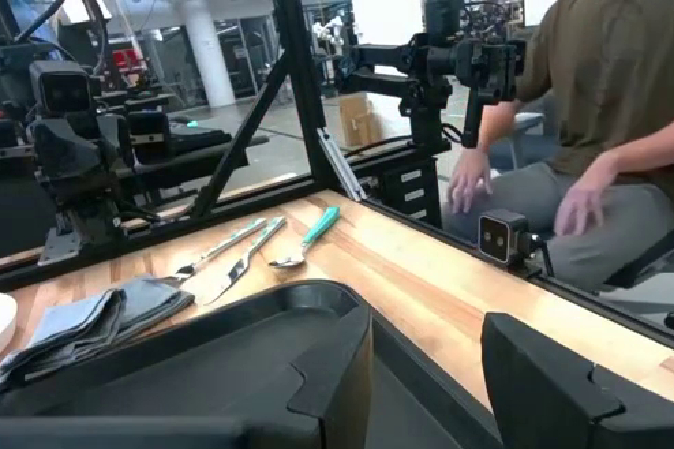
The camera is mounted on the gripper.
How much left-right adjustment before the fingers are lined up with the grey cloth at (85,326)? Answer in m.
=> Left 0.290 metres
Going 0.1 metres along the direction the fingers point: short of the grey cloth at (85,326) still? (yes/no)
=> Yes
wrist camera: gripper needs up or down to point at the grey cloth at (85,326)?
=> Down
